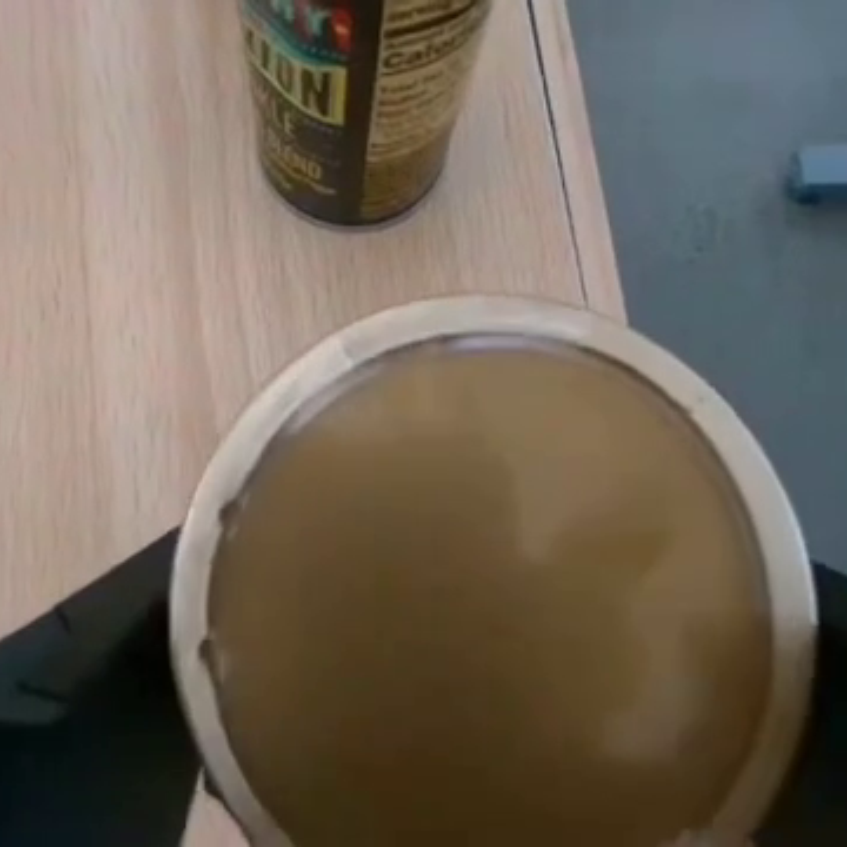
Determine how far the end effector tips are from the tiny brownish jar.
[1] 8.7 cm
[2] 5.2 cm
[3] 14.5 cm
[1] 8.7 cm
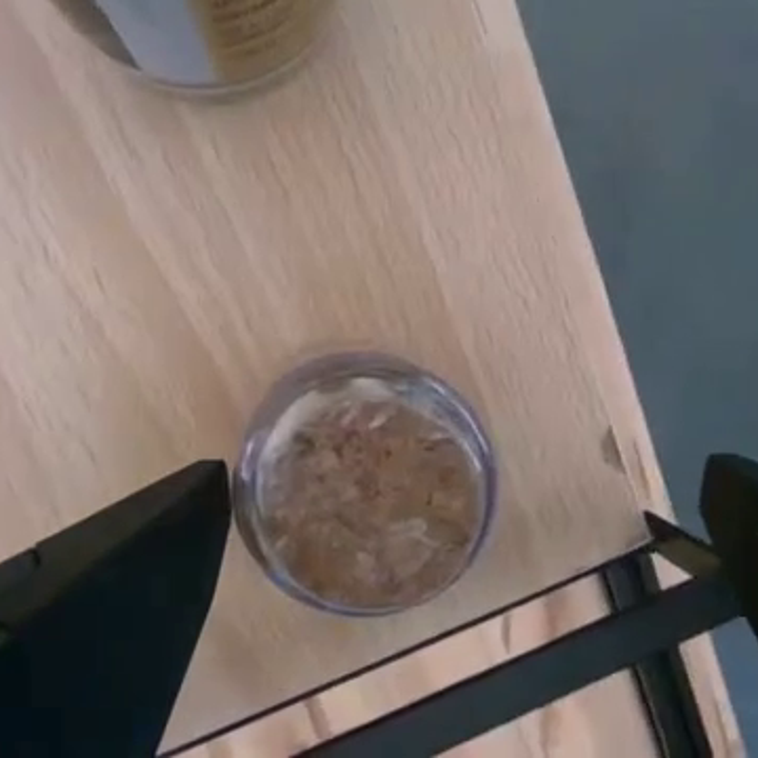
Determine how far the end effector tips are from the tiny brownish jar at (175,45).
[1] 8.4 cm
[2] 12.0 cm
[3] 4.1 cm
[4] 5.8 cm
[1] 8.4 cm
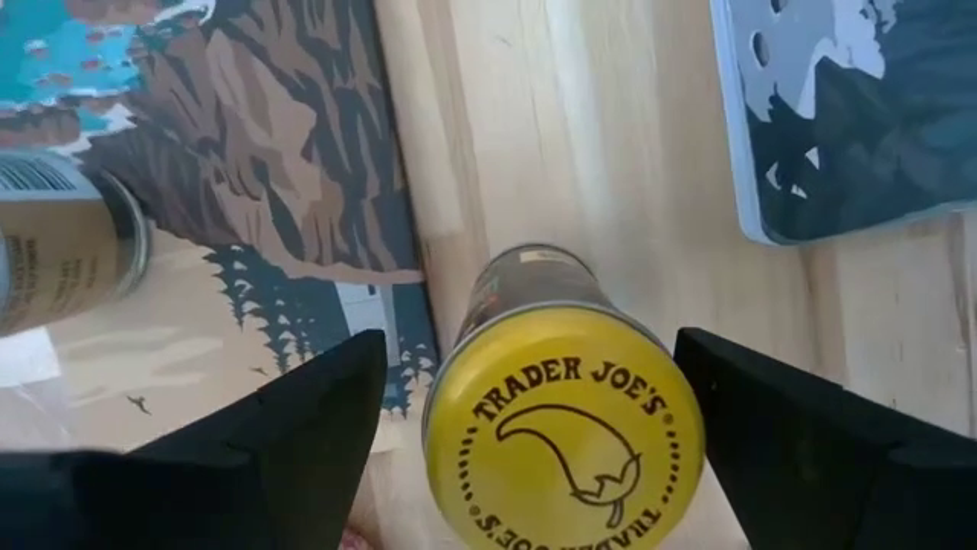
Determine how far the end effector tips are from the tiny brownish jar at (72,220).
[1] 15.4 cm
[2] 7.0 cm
[1] 15.4 cm
